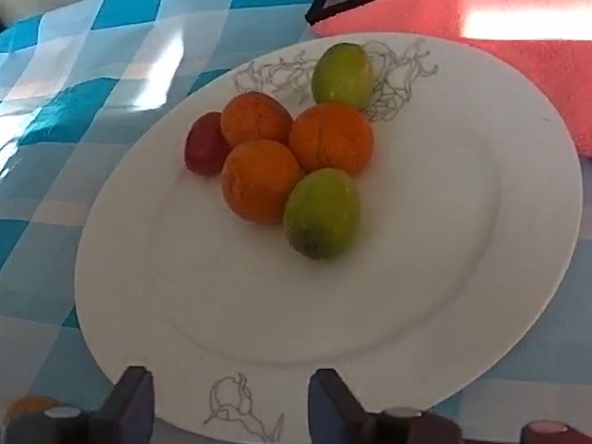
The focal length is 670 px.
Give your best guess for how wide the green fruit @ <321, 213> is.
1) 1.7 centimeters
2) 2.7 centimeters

2

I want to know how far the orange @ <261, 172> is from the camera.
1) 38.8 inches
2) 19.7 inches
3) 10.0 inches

3

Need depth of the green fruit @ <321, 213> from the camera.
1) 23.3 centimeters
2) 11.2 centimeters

1

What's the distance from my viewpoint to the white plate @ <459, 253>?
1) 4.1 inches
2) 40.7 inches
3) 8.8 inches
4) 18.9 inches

3

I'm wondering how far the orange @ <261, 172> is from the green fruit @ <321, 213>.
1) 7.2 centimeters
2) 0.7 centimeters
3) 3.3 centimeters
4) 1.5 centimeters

3

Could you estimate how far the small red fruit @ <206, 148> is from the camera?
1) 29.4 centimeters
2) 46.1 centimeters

1

